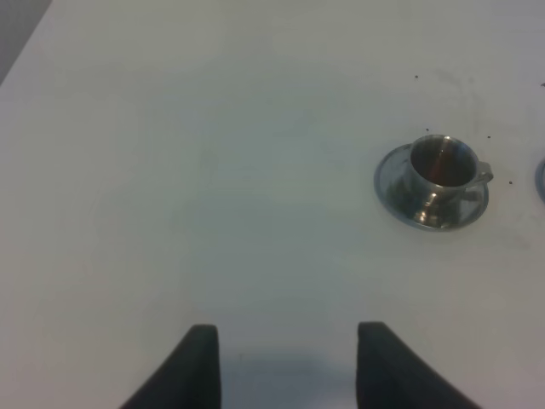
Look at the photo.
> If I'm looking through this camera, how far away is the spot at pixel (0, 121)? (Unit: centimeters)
46.0 centimeters.
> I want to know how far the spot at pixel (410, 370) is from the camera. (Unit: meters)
0.095 meters.
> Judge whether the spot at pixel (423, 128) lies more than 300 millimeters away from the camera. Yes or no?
Yes.
